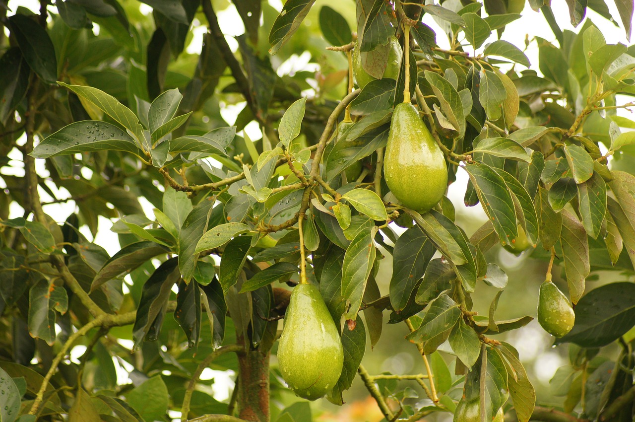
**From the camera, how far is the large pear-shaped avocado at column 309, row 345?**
98.6 centimeters

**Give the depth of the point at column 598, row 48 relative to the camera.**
119.2 centimeters

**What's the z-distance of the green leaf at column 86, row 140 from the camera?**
113.3 centimeters

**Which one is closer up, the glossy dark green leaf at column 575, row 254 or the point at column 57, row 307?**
the glossy dark green leaf at column 575, row 254

